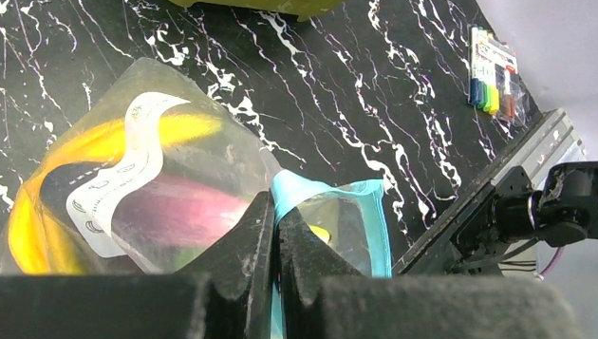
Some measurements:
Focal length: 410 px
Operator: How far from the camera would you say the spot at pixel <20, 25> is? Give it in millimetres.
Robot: 330 millimetres.
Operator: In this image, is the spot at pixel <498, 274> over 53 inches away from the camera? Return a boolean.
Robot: False
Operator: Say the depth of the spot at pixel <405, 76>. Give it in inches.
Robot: 22.0 inches.
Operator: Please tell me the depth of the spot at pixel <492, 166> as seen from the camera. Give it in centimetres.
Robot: 61.3 centimetres.
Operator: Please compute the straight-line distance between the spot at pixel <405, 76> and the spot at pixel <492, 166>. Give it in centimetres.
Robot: 19.2 centimetres.
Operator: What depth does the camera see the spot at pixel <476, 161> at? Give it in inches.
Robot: 23.5 inches.
